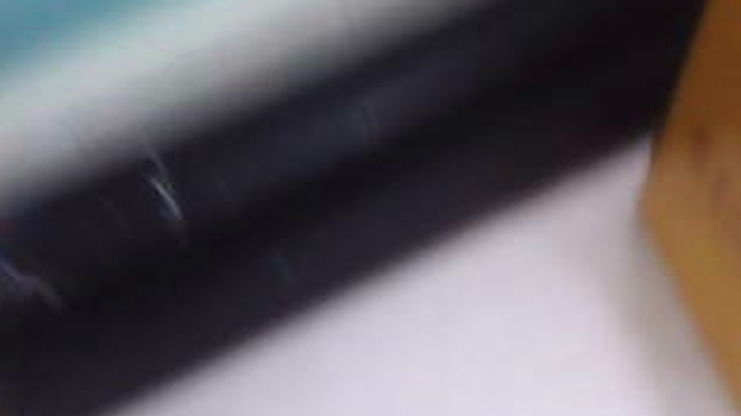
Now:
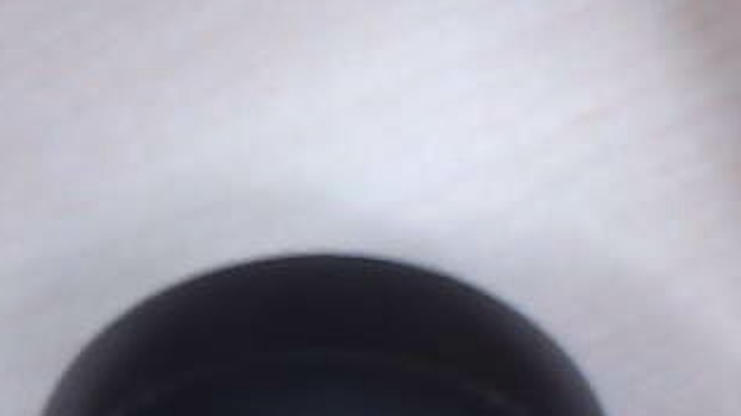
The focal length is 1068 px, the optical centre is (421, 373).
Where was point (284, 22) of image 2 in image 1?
out of view
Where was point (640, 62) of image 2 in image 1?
out of view
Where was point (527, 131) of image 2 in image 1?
out of view
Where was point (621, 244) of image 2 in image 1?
out of view
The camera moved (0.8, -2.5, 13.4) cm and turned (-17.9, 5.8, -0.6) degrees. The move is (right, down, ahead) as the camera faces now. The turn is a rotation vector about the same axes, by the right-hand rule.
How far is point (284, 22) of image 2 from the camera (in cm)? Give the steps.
Match in image 1: out of view, so can't triangulate
Estimated depth ≈ 11.4 cm
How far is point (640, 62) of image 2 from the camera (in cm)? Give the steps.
Match in image 1: out of view, so can't triangulate
Estimated depth ≈ 11.6 cm
